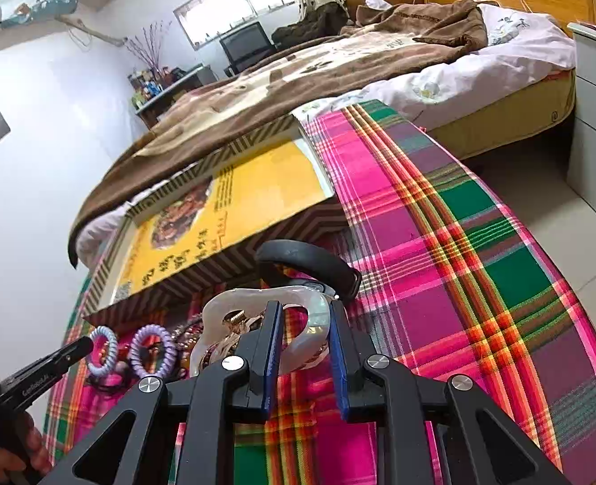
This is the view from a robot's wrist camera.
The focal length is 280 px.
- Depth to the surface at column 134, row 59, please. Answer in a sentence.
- Its depth is about 78.1 in.
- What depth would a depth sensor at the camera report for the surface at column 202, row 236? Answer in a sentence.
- The camera is 11.6 in from the surface at column 202, row 236.
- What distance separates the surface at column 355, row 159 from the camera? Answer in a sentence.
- The camera is 11.1 in from the surface at column 355, row 159.
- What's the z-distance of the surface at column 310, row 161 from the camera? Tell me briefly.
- Close to 12.2 in.
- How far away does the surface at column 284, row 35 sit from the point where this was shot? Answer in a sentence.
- I'd say 72.9 in.
